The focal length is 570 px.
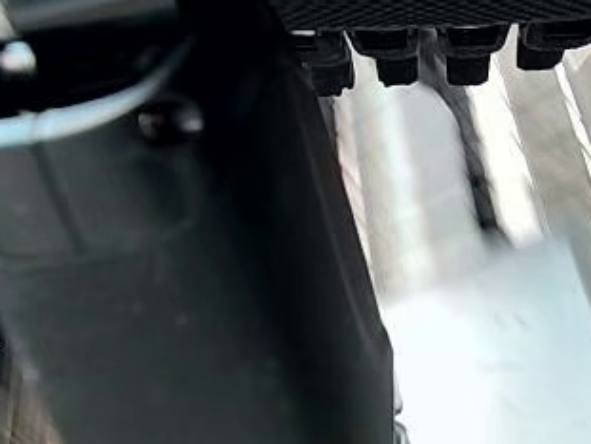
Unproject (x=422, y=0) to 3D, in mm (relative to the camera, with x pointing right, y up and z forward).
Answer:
(17, 31, 77)

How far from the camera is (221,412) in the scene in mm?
62

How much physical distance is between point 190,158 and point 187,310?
1.5 cm

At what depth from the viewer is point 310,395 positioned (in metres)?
0.064

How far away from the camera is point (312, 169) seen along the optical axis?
2.57 inches

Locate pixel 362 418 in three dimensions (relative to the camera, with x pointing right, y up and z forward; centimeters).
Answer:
(0.8, -2.4, 7.1)

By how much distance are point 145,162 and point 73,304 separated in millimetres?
15

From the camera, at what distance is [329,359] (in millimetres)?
66

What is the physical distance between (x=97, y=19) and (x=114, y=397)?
0.035 m

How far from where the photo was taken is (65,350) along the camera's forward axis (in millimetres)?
59

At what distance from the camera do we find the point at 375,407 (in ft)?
0.245

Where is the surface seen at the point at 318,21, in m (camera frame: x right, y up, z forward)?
(0.003, 0.028, 0.080)

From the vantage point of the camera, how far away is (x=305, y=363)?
6.3 centimetres

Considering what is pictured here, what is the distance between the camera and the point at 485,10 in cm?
7.9

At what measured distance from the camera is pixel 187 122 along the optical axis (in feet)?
0.167

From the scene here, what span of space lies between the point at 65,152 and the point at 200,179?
10 mm
